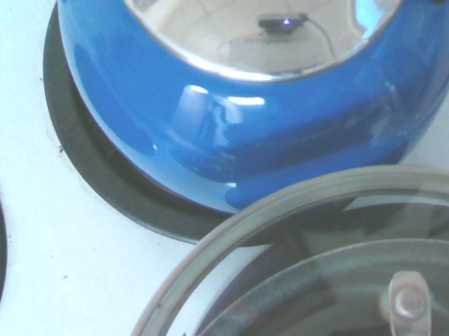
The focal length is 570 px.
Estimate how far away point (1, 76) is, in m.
0.291
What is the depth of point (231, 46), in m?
0.177
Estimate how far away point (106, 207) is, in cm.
28.9
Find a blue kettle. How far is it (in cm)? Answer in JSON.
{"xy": [265, 122], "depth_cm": 18.9}
